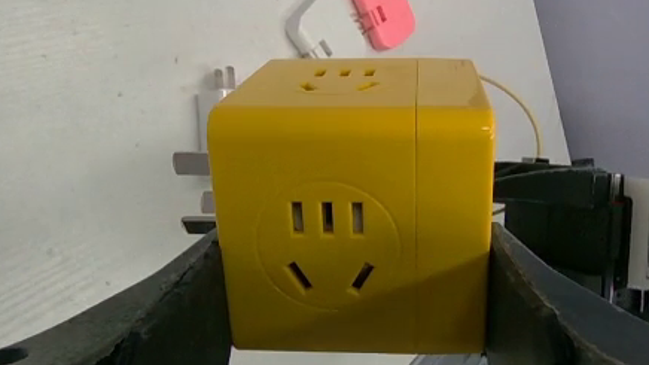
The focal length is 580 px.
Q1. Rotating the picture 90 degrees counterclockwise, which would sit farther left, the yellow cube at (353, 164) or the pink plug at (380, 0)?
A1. the pink plug

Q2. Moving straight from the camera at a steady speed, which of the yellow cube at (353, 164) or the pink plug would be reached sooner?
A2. the yellow cube

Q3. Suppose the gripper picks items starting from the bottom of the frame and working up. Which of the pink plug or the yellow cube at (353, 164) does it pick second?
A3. the pink plug

